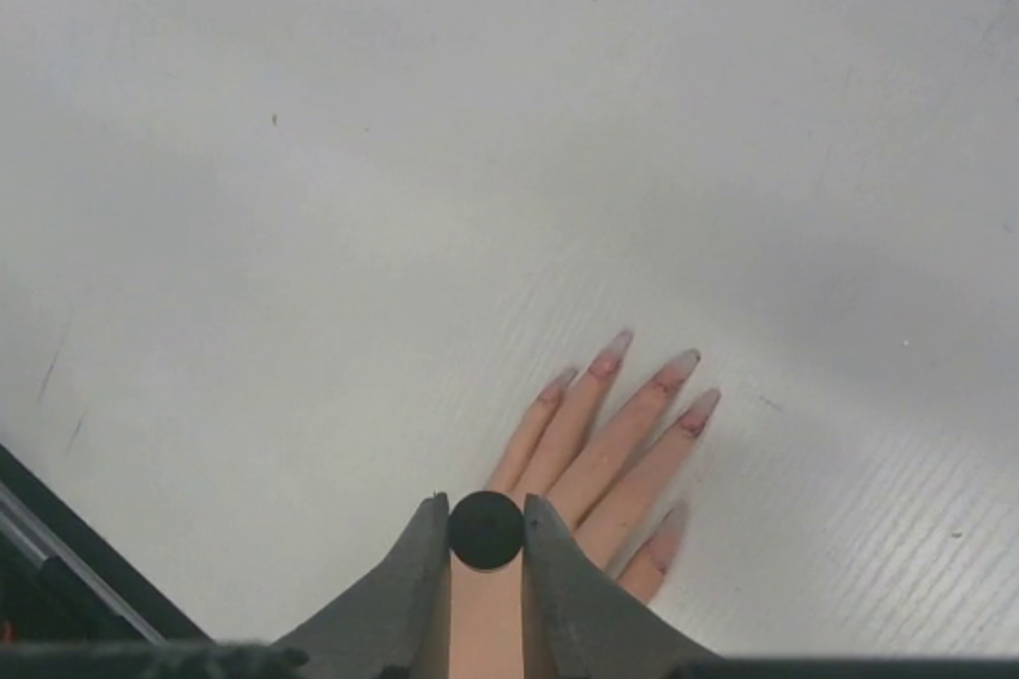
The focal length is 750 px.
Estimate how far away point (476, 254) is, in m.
0.359
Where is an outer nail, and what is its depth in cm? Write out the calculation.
Location: (695, 417)
Edges: (684, 431), (721, 394)
Size in pixels = √((721 − 684)² + (431 − 394)²) = 52 px
Actual size ≈ 2.3 cm
Distance = focal length × actual size ÷ size in pixels = 750 × 2.3 ÷ 52 = 33.2 cm
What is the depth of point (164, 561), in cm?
44.0
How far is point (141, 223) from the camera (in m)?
0.444
